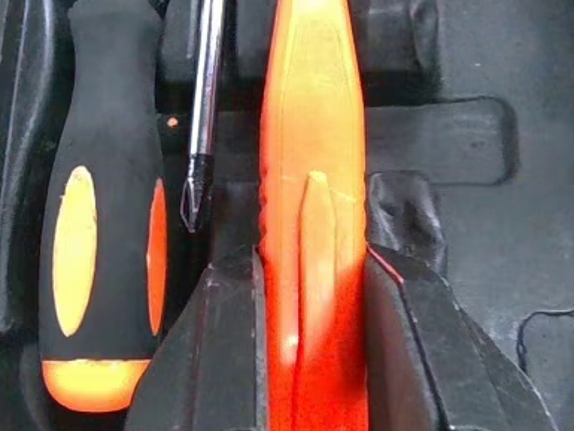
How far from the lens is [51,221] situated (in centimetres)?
10.3

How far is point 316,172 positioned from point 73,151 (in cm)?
4.5

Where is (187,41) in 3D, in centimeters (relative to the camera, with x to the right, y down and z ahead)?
(-2.0, -3.4, 11.5)

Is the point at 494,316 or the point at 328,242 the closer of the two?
the point at 328,242

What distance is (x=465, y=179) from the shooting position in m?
0.117

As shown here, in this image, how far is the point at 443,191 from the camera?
0.117 meters

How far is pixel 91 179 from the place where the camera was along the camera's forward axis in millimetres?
102

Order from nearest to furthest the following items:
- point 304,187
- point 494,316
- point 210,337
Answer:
point 210,337, point 304,187, point 494,316

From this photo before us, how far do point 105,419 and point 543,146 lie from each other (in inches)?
3.86

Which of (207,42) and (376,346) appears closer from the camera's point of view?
(376,346)

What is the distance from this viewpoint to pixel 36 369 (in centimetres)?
10.6

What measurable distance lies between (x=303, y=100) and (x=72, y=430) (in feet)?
0.232

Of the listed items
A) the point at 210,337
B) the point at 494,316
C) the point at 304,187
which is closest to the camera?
the point at 210,337

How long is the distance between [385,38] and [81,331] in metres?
0.074

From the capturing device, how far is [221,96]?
0.119 meters

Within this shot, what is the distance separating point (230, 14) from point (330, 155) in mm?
42

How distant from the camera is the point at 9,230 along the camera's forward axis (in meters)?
0.105

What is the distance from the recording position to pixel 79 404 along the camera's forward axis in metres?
0.096

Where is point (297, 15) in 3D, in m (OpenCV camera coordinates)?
(0.002, -0.033, 0.100)

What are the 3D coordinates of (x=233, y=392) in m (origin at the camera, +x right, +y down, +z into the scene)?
(-0.006, 0.019, 0.062)

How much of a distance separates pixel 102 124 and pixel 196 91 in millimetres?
19

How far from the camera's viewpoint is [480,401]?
62 mm

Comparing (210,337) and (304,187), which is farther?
(304,187)
